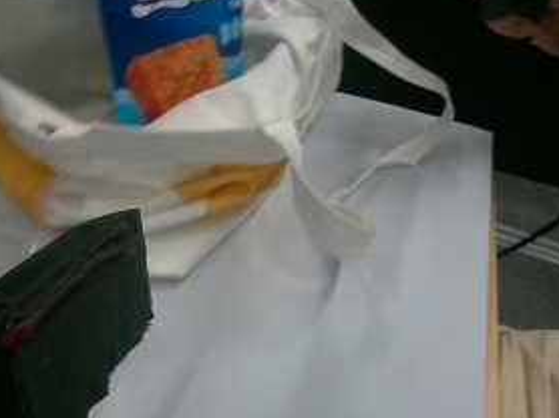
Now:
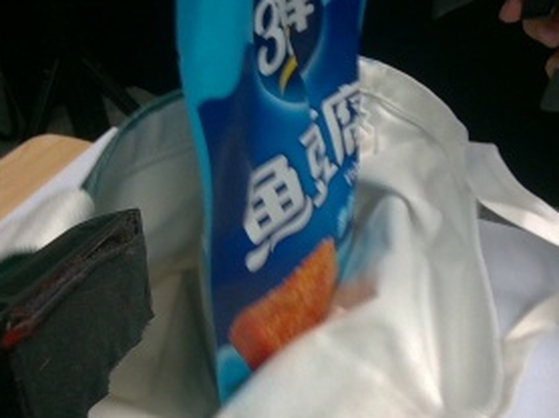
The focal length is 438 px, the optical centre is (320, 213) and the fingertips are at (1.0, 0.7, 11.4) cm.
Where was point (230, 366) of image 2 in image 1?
[126, 106]
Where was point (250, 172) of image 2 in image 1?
out of view
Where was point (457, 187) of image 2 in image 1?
[332, 42]
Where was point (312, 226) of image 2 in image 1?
[191, 13]
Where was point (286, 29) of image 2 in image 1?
out of view
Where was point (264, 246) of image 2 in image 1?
[146, 5]
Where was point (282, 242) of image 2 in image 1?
[163, 9]
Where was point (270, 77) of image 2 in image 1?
out of view
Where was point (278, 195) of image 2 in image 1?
out of view
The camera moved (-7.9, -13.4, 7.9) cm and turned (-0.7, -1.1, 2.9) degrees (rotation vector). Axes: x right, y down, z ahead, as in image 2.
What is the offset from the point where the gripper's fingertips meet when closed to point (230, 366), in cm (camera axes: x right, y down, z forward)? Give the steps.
Same point in image 1: (126, 106)
Lens distortion: small
Corrected for the turn = (126, 106) rotated by (0.7, 1.1, -2.9) degrees = (130, 111)
Parallax in y = 111 - 366 = -255 px
Pixels from centre = 111 - 213 = -102 px
Depth = (focal length × move down - pixels from centre × move ahead) / parallax = (438 × (-13.4) - (-102) × 7.9) / (-255) = (-5869.2 - (-805.8)) / (-255) = -5063.4 / (-255) = 19.9 cm
Right of the camera = (x - centre x) × depth / focal length = (230 - 320) × 19.9 / 438 = -4.1 cm
Down from the camera = (y - centre y) × depth / focal length = (366 - 213) × 19.9 / 438 = 7.0 cm
From the fingertips = (right, down, depth) - fingertips = (-4.1, 7.0, 19.9) - (1.0, 0.7, 11.4) = (-5.1, 6.3, 8.5) cm
Would closing now pinch that exact spot? no
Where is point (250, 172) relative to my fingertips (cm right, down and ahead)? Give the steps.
Same point in image 1: out of view, so can't triangulate
Depth by eye ≈ 15.7 cm
Right of the camera = (x - centre x) × depth / focal length = (250 - 320) × 15.7 / 438 = -2.5 cm
Down from the camera = (y - centre y) × depth / focal length = (172 - 213) × 15.7 / 438 = -1.5 cm
From the fingertips = (right, down, depth) - fingertips = (-2.5, -1.5, 15.7) - (1.0, 0.7, 11.4) = (-3.5, -2.2, 4.3) cm
Would closing now pinch that exact spot? no
